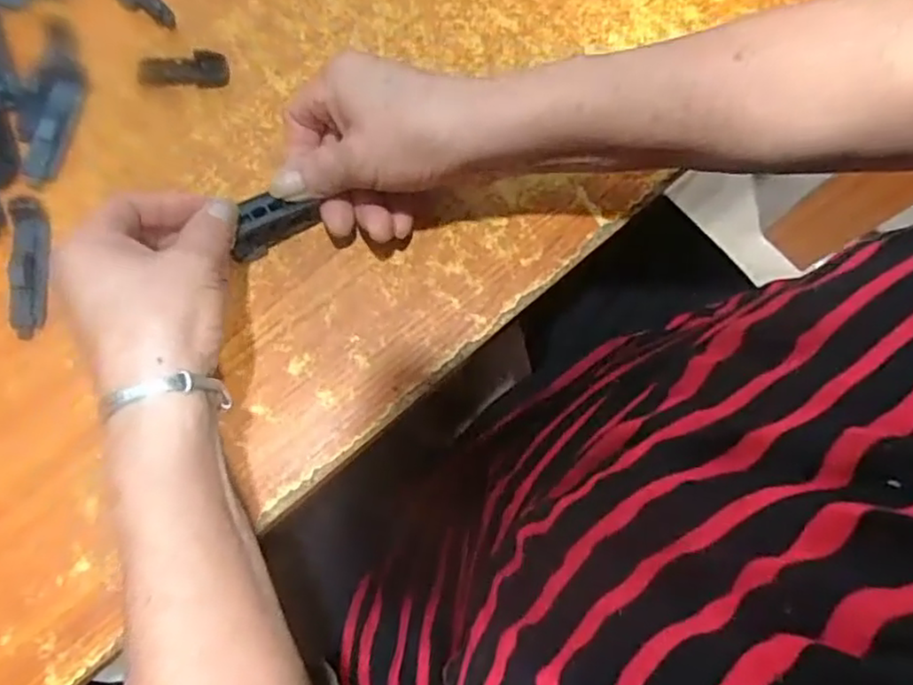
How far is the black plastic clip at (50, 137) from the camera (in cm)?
38.9
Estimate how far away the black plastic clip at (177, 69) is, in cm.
40.0
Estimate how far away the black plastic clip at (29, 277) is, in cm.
36.7
